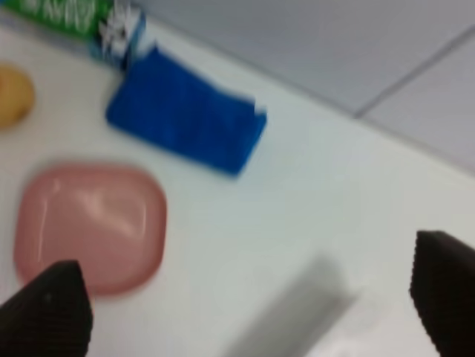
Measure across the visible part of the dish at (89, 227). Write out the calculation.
Real size ≈ 13.6 cm
Edge pixels: (17, 224), (164, 233)
Size in the image = √((164 - 17)² + (233 - 224)²) = 147 px
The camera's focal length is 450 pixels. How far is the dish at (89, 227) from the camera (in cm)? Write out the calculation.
Depth = focal length × real size / size in the image = 450 × 13.6 / 147 = 41.6 cm
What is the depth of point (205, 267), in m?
0.46
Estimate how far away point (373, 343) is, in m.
0.47
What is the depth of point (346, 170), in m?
0.53
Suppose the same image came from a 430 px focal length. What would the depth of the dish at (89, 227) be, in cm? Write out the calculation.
Depth = focal length × real size / size in the image = 430 × 13.6 / 147 = 39.8 cm
